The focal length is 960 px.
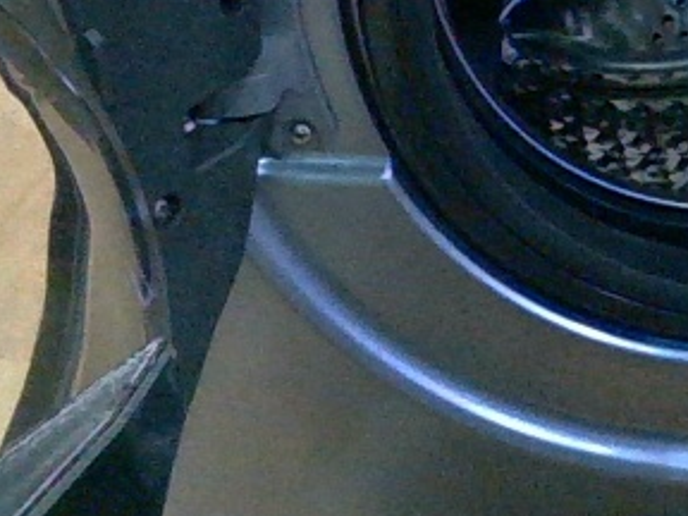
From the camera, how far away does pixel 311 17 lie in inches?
14.65

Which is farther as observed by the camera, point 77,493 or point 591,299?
point 591,299

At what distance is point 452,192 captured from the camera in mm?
423

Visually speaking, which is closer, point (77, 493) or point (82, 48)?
point (77, 493)

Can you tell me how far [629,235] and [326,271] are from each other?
0.504ft

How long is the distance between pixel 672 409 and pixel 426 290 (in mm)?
147

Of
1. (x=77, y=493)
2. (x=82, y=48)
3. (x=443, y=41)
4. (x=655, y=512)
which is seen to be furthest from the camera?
(x=655, y=512)

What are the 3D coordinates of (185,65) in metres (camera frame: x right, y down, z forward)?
(-0.052, -0.064, 0.321)

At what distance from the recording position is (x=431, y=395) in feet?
1.575

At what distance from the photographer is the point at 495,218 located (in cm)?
43.2

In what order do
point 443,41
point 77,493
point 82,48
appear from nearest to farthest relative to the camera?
point 77,493
point 82,48
point 443,41

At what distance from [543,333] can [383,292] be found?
0.264 feet

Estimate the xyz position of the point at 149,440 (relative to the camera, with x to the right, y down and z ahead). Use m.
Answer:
(-0.018, 0.017, 0.095)

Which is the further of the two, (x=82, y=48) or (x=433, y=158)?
(x=433, y=158)

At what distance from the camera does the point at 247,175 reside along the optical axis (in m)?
0.386

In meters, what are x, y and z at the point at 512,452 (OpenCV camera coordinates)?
(0.089, 0.102, 0.501)

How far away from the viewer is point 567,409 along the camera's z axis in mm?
487

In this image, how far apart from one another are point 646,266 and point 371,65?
0.176 m

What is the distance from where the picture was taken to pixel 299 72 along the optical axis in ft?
1.269

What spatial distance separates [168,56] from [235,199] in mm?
81

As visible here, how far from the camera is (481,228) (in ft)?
1.422

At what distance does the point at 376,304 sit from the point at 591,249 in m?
0.106

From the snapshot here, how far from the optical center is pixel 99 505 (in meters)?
0.086
